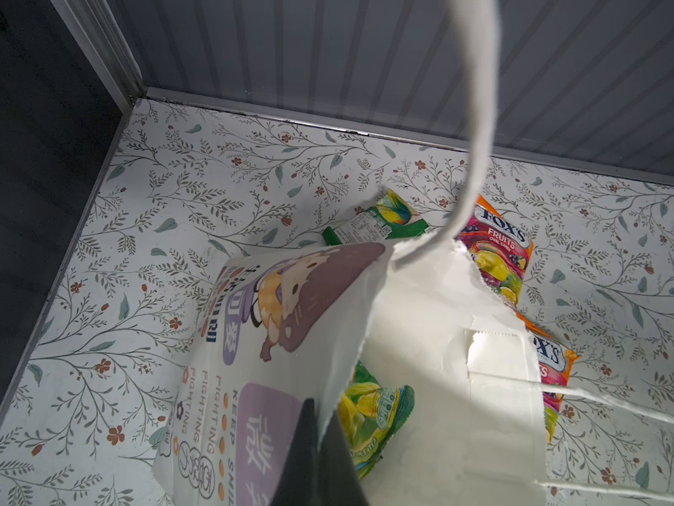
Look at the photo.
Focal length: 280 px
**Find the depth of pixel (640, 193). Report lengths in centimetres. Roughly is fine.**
About 57 cm.

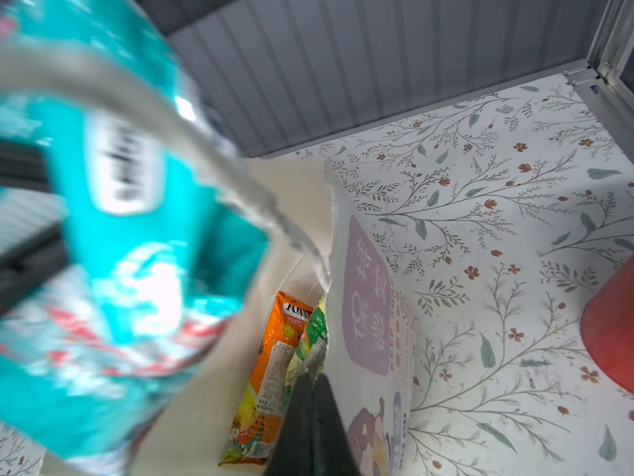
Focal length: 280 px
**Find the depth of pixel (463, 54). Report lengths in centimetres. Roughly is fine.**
About 49 cm.

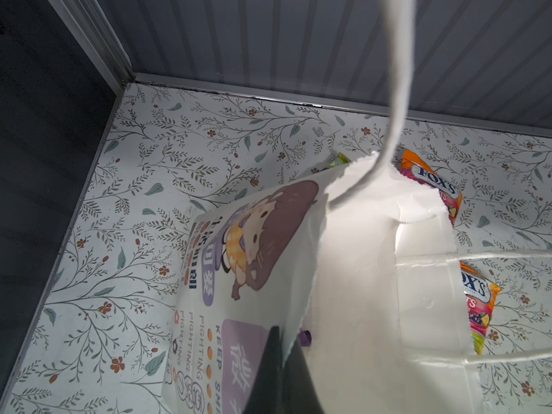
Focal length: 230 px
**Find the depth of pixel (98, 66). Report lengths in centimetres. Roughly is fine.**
About 46 cm.

